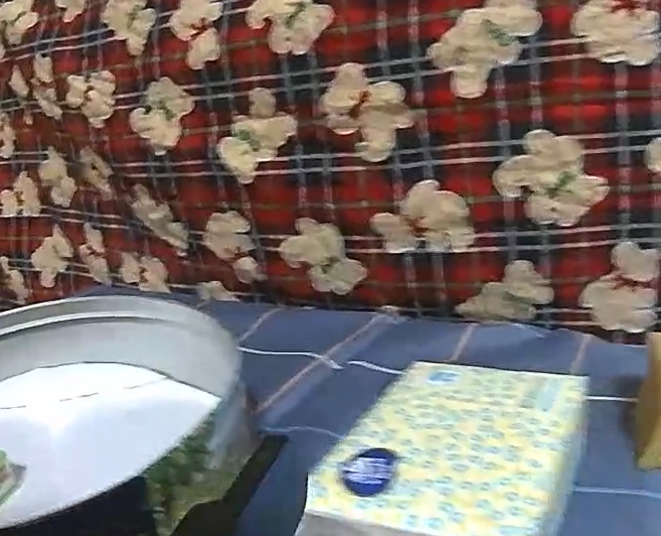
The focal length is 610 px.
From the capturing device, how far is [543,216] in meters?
0.425

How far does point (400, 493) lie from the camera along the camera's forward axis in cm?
21.0

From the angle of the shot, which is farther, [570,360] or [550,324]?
[550,324]

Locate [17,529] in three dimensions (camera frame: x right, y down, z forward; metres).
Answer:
(-0.117, 0.087, 0.182)

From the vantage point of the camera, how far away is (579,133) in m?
0.393

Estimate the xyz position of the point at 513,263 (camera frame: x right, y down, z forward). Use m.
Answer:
(0.138, -0.004, 0.449)

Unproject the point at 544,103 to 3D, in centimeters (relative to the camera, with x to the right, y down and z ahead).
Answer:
(14.5, -11.7, 39.8)

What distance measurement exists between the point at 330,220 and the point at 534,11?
0.230m

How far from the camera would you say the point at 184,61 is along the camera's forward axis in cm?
51.8

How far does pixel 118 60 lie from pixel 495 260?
0.410m

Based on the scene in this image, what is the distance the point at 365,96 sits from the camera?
45.2 cm

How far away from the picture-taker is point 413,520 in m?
0.196

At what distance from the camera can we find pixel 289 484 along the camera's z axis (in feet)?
0.371

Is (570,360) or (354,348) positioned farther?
(354,348)

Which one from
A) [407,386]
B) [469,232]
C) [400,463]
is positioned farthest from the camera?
[469,232]

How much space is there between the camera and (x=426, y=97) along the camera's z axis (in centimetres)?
43.2

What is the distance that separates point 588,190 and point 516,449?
9.68 inches

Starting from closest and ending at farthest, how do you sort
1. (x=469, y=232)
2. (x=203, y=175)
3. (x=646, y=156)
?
(x=646, y=156)
(x=469, y=232)
(x=203, y=175)

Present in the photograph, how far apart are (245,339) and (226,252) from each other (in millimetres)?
110

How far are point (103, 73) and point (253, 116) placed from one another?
0.194 m

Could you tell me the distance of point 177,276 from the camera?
25.30 inches

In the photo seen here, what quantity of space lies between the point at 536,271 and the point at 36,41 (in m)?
0.588

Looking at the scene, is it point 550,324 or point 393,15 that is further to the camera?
point 550,324
